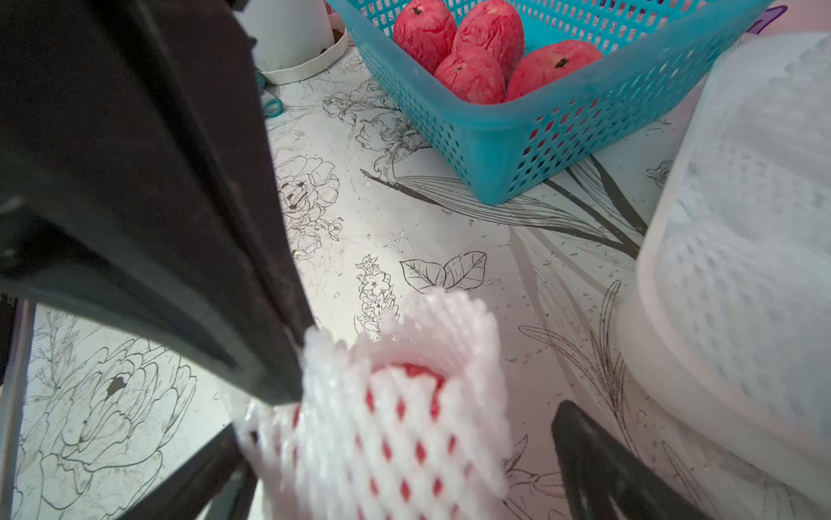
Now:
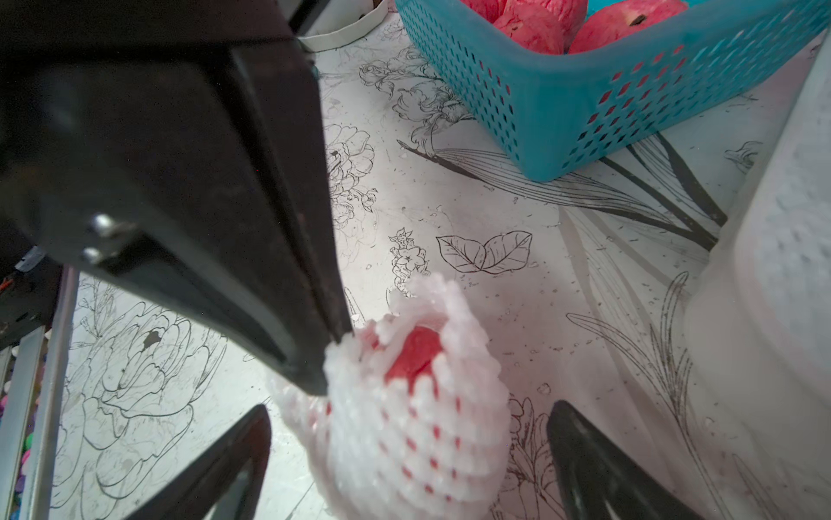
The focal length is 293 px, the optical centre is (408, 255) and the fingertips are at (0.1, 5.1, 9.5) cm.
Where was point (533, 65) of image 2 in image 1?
[466, 114]
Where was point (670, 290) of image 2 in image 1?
[606, 297]
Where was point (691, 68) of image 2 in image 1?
[605, 105]
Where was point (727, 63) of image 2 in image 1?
[636, 98]
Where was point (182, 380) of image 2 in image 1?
[149, 426]
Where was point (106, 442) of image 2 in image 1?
[67, 500]
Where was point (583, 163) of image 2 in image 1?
[527, 186]
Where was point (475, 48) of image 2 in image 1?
[418, 95]
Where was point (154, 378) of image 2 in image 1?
[119, 426]
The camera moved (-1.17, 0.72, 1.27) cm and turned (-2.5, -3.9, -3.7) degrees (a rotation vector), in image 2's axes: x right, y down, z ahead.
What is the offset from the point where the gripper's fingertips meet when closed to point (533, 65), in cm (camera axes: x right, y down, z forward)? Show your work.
In image 1: (466, 114)
Lens distortion: small
With the camera's turn undone = (466, 114) rotated by (2.5, 3.9, 3.7) degrees = (498, 100)
Parallax in x = 498 - 533 = -35 px
Pixels from centre = 498 - 408 = 90 px
Depth = (focal length · move right - pixels from centre · move ahead) / parallax = (293 · (-1.17) - 90 · 1.27) / (-35) = (-342.81 - 114.3) / (-35) = -457.11 / (-35) = 13.1 cm
Right of the camera ≈ 5.6 cm
Down from the camera ≈ -7.9 cm
From the fingertips = (right, down, depth) - fingertips = (5.6, -7.9, 13.1) - (0.1, 5.1, 9.5) = (5.5, -13.0, 3.6) cm
Between the fingers? no
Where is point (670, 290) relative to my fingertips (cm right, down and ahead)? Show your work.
In image 1: (606, 297)
Lens distortion: small
With the camera's turn undone = (606, 297) rotated by (2.5, 3.9, 3.7) degrees = (632, 300)
Parallax in x = 632 - 670 = -38 px
Pixels from centre = 632 - 408 = 224 px
Depth = (focal length · move right - pixels from centre · move ahead) / parallax = (293 · (-1.17) - 224 · 1.27) / (-38) = (-342.81 - 284.48) / (-38) = -627.29 / (-38) = 16.5 cm
Right of the camera ≈ 14.8 cm
Down from the camera ≈ 1.8 cm
From the fingertips = (right, down, depth) - fingertips = (14.8, 1.8, 16.5) - (0.1, 5.1, 9.5) = (14.7, -3.3, 7.0) cm
Between the fingers? no
